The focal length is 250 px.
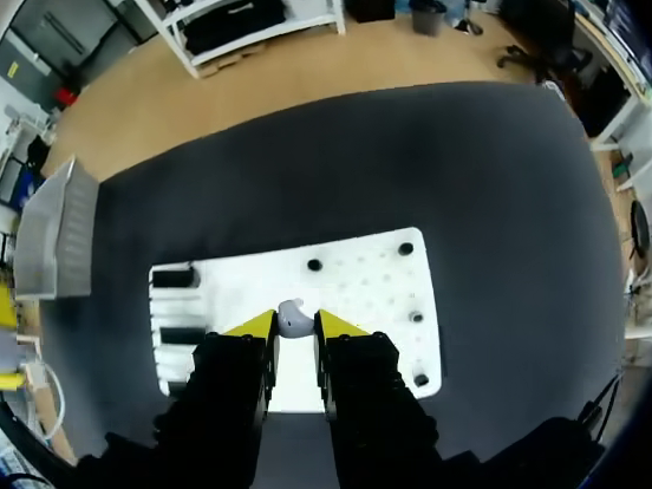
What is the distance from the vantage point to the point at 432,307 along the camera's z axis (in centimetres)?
20.3

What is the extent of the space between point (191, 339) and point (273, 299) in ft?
0.30

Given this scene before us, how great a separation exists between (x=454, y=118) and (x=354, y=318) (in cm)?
24.9

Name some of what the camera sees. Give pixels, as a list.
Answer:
- small pale earbud [289,319]
- grey box [53,226]

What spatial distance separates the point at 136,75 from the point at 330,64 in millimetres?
2182

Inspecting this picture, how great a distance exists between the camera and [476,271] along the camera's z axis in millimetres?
209

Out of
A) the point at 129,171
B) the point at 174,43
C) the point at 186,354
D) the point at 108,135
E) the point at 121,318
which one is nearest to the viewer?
the point at 186,354

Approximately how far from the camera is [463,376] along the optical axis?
0.624ft

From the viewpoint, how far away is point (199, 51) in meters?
1.21

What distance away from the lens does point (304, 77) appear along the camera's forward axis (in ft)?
4.04

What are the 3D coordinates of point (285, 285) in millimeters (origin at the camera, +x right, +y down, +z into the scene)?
(-36, 37, 223)

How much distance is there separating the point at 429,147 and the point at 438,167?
0.084 ft

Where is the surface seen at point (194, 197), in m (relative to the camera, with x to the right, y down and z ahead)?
(-0.156, -0.054, 0.265)

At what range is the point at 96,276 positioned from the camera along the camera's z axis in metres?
0.27

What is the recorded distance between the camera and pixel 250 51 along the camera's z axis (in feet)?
4.30

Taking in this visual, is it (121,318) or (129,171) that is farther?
(129,171)

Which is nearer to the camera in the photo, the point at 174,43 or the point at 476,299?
the point at 476,299

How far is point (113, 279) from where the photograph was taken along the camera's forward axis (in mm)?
259
